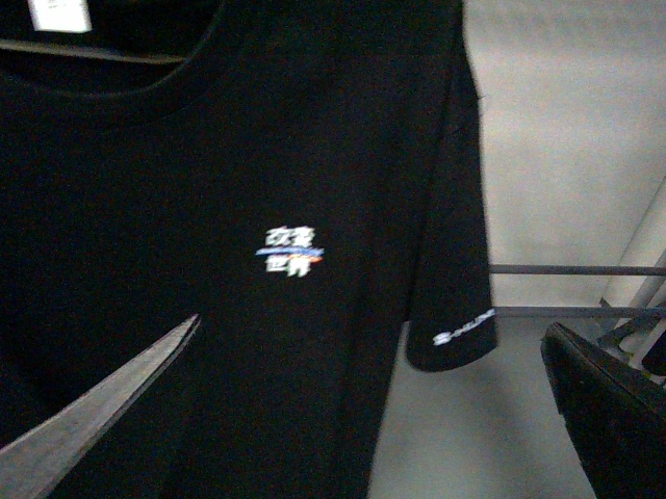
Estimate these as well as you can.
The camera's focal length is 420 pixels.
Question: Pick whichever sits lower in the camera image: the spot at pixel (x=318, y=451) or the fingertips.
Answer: the spot at pixel (x=318, y=451)

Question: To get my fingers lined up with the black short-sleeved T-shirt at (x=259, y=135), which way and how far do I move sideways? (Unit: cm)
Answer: left: 5 centimeters

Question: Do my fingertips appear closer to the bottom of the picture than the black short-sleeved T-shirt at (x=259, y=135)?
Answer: yes

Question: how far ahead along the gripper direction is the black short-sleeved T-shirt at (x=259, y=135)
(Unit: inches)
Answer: roughly 7 inches

